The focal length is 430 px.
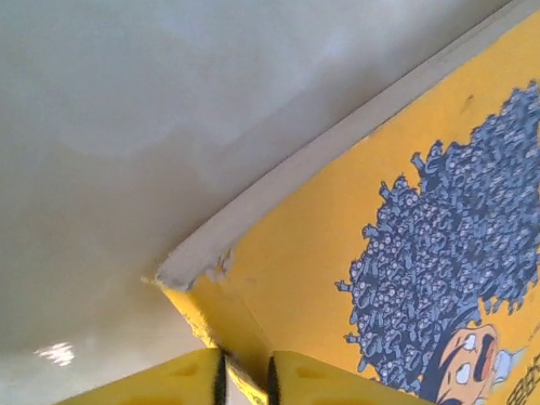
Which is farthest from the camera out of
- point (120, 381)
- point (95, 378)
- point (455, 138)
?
point (455, 138)

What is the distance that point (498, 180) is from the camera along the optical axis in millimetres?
131

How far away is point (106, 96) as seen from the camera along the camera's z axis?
2.86 inches

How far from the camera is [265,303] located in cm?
9.4

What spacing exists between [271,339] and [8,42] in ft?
0.25

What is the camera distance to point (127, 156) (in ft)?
0.26

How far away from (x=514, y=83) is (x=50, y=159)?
12.0 cm

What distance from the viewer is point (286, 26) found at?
88mm

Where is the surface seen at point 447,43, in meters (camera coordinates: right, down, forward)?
(0.048, -0.043, 0.119)

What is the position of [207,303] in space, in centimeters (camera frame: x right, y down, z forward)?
(-1.3, 2.1, 8.6)

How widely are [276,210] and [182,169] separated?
21 millimetres

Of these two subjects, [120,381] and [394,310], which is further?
[394,310]

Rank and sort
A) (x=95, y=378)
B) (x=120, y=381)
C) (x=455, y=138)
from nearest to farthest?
(x=120, y=381) < (x=95, y=378) < (x=455, y=138)

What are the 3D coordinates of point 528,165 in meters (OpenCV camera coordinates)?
(0.081, -0.012, 0.138)

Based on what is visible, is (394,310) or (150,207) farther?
(394,310)

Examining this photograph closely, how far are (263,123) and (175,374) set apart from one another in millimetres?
54

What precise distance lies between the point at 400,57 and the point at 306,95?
0.03 meters

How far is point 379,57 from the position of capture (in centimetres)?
10.6

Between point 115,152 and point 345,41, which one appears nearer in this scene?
point 115,152

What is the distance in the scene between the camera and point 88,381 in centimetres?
9.4

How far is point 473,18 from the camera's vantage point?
121mm

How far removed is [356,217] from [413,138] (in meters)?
0.02

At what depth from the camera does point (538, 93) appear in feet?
0.42
